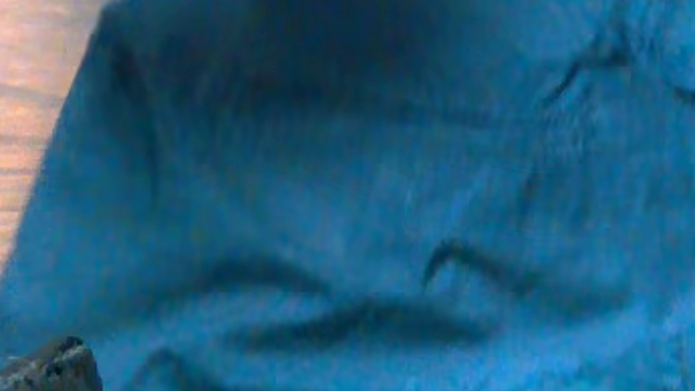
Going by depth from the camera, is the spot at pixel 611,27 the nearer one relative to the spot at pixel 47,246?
No.
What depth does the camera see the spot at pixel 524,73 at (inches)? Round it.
About 11 in from the camera.
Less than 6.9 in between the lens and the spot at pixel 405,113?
No.
